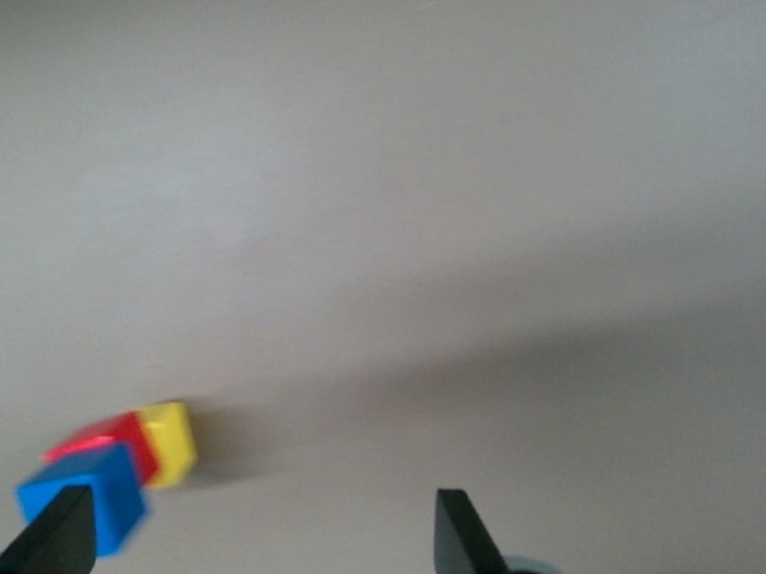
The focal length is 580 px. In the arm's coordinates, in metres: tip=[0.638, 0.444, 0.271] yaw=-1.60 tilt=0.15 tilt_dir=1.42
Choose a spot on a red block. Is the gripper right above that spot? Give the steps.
Red block: pixel (120, 429)
Going straight down, the gripper lands at: (344, 336)
Offset right in the image ≈ -0.148 m
Offset up in the image ≈ -0.054 m
Image right, in the arm's axes = (cos(yaw), sin(yaw)) = (cos(-1.60), sin(-1.60)) = (-0.029, -1.000)
Image up, in the arm's axes = (-sin(yaw), cos(yaw)) = (1.000, -0.029)
Move = offset right × image right + offset up × image up = -0.148 × (-0.029, -1.000) + (-0.054) × (1.000, -0.029) = (-0.050, 0.150) m
Goal = tip + move = (0.638, 0.444) + (-0.050, 0.150) = (0.588, 0.594) m
Distance to move = √((-0.050)² + 0.150²) = 0.158 m
Lined up (within 0.02 m)? 0.158 ≥ 0.02, so no
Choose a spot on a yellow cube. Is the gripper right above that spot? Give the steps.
Yellow cube: pixel (164, 421)
Going straight down, the gripper lands at: (344, 336)
Offset right in the image ≈ -0.128 m
Offset up in the image ≈ -0.058 m
Image right, in the arm's axes = (cos(yaw), sin(yaw)) = (cos(-1.60), sin(-1.60)) = (-0.029, -1.000)
Image up, in the arm's axes = (-sin(yaw), cos(yaw)) = (1.000, -0.029)
Move = offset right × image right + offset up × image up = -0.128 × (-0.029, -1.000) + (-0.058) × (1.000, -0.029) = (-0.054, 0.130) m
Goal = tip + move = (0.638, 0.444) + (-0.054, 0.130) = (0.584, 0.574) m
Distance to move = √((-0.054)² + 0.130²) = 0.141 m
Lined up (within 0.02 m)? 0.141 ≥ 0.02, so no
